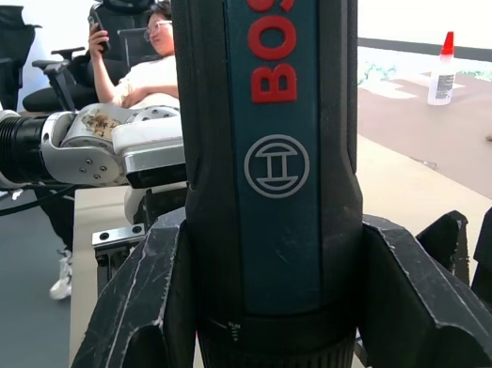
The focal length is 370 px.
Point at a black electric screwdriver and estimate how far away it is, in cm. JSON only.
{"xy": [264, 23], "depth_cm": 6.2}
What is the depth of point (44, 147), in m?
0.28
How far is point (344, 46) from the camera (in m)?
0.06
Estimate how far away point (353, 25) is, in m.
0.07
